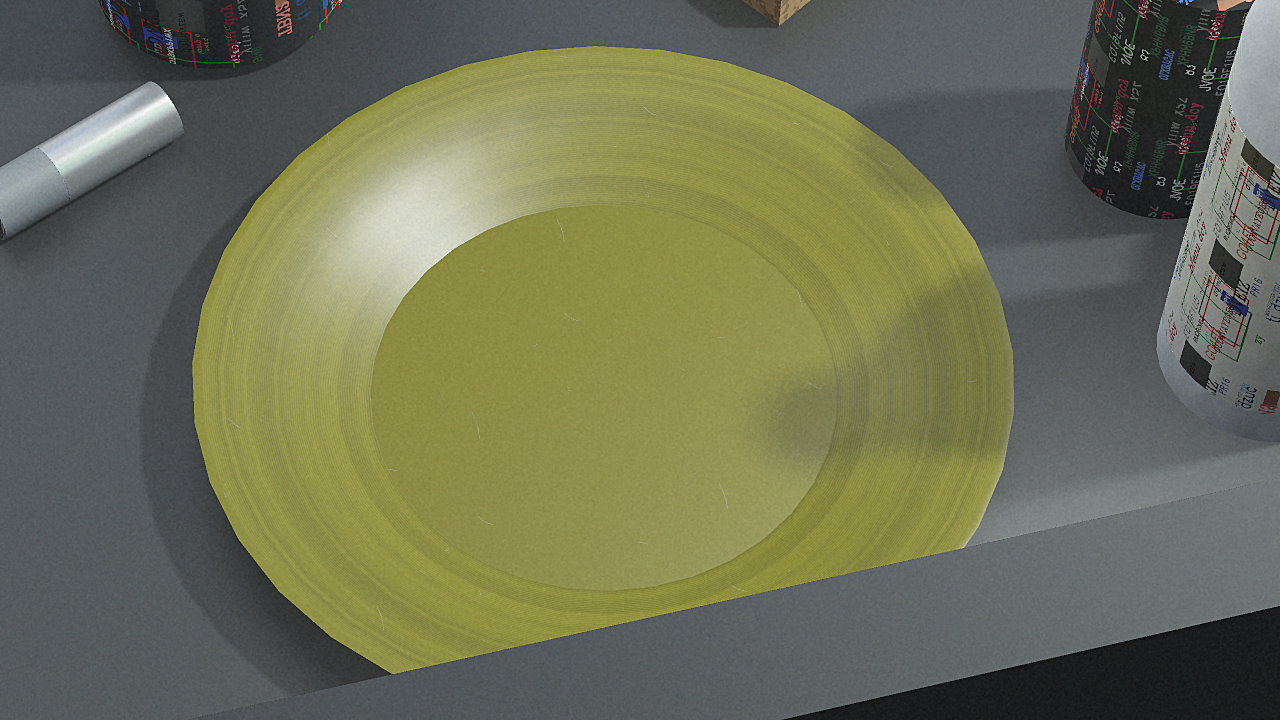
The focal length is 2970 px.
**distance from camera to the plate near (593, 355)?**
94.4cm.

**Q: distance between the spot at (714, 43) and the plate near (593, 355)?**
14.1cm.

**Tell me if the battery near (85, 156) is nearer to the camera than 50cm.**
No.

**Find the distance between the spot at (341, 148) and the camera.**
97.0cm.

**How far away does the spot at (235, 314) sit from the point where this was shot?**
93.2cm.

